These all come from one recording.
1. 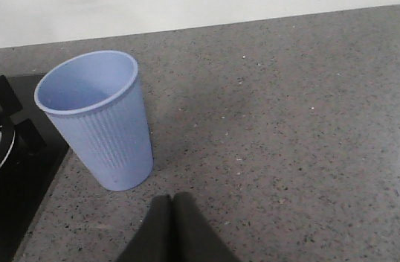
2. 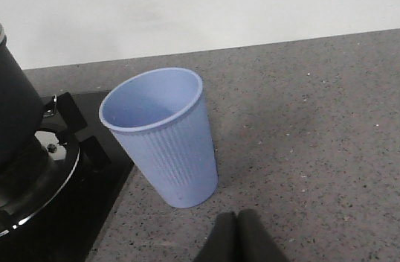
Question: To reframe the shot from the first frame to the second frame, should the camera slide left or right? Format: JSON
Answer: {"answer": "left"}

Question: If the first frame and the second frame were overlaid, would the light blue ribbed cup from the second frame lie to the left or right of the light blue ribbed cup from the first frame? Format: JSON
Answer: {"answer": "right"}

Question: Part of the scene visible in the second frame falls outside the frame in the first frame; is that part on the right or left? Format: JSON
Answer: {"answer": "left"}

